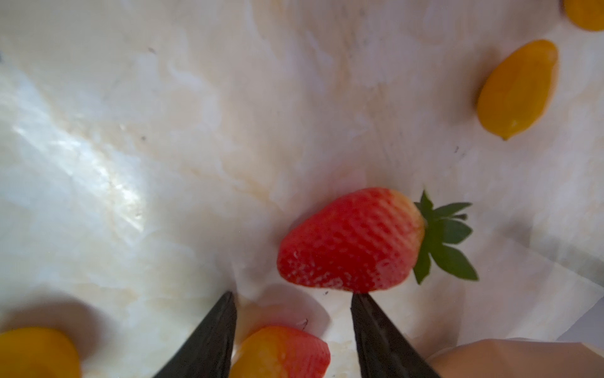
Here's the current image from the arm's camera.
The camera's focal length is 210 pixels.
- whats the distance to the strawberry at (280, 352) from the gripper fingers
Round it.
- Roughly 0.02 meters.
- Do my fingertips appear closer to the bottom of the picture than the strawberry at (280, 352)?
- No.
